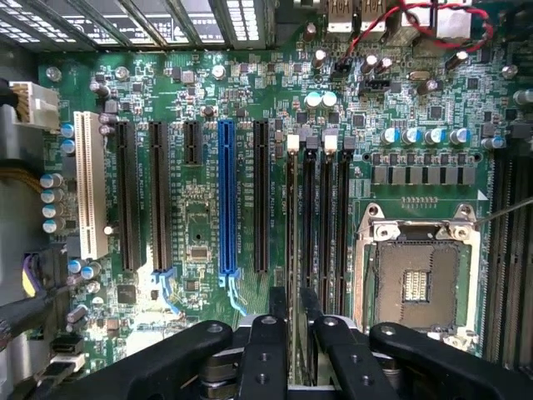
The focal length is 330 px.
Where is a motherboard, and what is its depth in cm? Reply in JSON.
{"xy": [200, 100], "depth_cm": 19.4}
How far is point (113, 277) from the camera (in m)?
0.206
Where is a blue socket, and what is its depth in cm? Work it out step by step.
Location: (226, 200)
Opposite edges: (226, 119), (228, 276)
Apparent size = sqrt((228 - 226)^2 + (276 - 119)^2) = 157 px
Actual size: about 9.1 cm
Depth = focal length * actual size / apparent size = 330 * 9.1 / 157 = 19.1 cm
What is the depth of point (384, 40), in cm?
18.6
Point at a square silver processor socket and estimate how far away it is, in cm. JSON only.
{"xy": [416, 279], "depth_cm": 20.1}
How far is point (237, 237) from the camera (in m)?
0.201
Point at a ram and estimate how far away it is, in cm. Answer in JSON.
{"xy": [291, 225], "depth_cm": 19.9}
